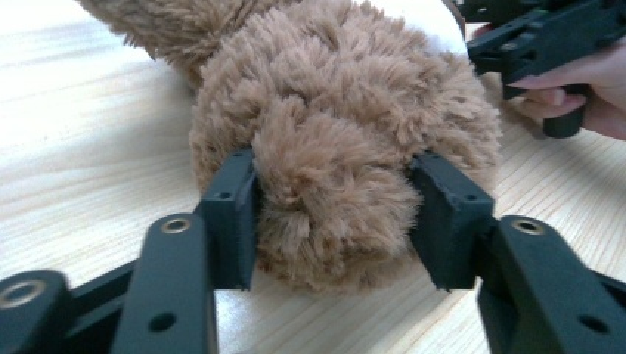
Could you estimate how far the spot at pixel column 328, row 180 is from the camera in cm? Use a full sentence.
The camera is separated from the spot at pixel column 328, row 180 by 8.9 cm.
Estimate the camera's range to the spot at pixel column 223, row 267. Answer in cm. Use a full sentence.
In this image, the depth of the spot at pixel column 223, row 267 is roughly 8.2 cm.
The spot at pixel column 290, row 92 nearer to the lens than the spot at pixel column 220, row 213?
no
